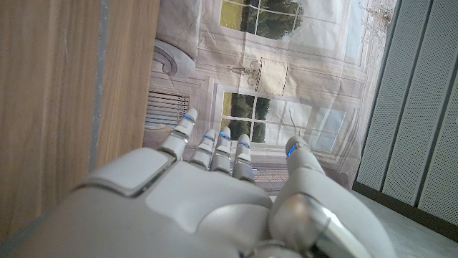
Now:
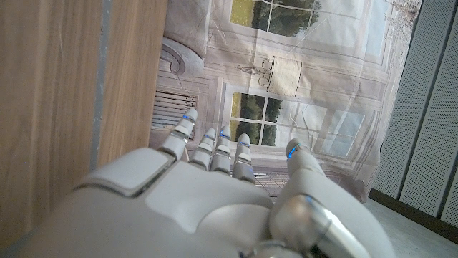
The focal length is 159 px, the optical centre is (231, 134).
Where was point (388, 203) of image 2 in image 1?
[371, 195]
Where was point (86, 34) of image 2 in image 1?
[87, 39]
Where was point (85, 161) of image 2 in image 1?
[85, 156]
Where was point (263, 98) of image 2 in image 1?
[252, 97]
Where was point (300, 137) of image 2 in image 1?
[290, 135]
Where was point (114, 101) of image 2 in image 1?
[111, 100]
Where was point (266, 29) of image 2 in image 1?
[254, 32]
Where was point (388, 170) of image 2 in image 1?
[372, 164]
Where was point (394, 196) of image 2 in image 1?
[377, 188]
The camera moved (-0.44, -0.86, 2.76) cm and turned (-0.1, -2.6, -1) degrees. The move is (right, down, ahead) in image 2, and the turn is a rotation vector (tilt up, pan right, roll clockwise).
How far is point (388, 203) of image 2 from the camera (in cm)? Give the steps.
In image 1: (371, 195)
Lens distortion: small, but non-square pixels can throw off triangulation
Estimated depth: about 117.5 cm
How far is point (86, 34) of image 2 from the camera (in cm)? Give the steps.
In image 1: (87, 39)
Lens distortion: small, but non-square pixels can throw off triangulation
Estimated depth: about 19.6 cm
